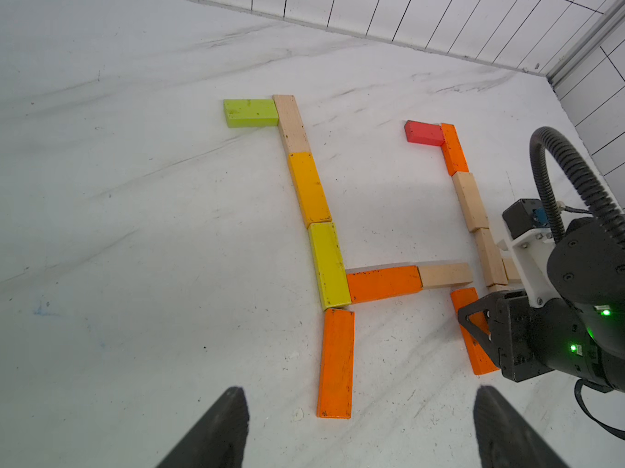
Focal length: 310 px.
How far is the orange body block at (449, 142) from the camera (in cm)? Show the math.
Physical size ≈ 8.1 cm
Endpoints: (444, 123), (458, 171)
Apparent size = √((458 − 444)² + (171 − 123)²) = 50 px
Depth = focal length × physical size / apparent size = 310 × 8.1 / 50 = 50.2 cm
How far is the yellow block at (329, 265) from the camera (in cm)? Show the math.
Physical size ≈ 8.7 cm
Endpoints: (321, 222), (337, 307)
Apparent size = √((337 − 321)² + (307 − 222)²) = 86 px
Depth = focal length × physical size / apparent size = 310 × 8.7 / 86 = 31.4 cm
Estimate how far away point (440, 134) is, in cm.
48.7
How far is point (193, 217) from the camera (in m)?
0.313
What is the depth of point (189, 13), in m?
0.424
